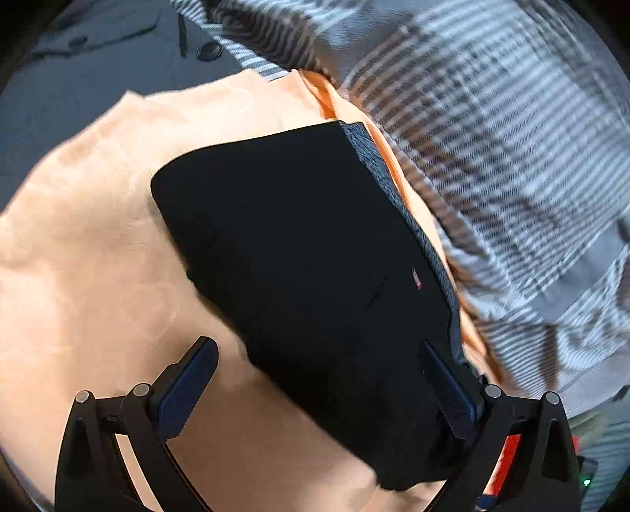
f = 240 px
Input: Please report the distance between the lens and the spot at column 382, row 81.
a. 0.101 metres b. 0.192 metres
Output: b
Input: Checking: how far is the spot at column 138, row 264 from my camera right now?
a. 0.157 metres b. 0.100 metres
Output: b
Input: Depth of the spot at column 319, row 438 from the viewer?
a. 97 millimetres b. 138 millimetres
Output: b
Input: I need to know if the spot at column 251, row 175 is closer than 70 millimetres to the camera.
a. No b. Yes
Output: a
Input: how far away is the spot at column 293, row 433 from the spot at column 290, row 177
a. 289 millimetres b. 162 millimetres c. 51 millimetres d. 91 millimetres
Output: b
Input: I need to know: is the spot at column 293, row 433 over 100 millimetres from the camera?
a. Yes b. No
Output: a
